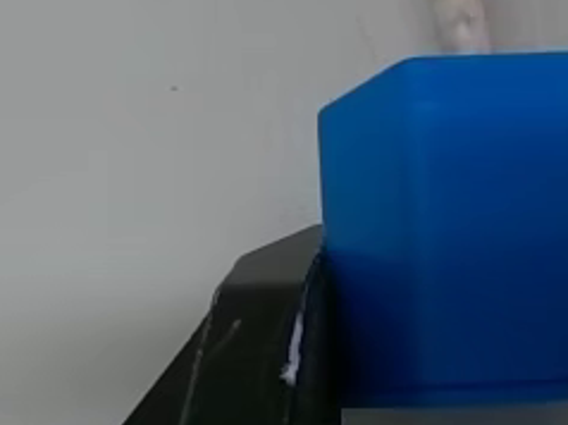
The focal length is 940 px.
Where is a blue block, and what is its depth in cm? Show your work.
Pixel: (480, 177)
Endpoints: (478, 56), (492, 402)
Apparent size = √((492 - 478)² + (402 - 56)²) = 346 px
True size ≈ 2.9 cm
Distance = focal length × true size / apparent size = 940 × 2.9 / 346 = 7.9 cm
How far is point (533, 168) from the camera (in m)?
0.079
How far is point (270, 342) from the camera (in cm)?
7.1
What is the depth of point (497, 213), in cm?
7.9
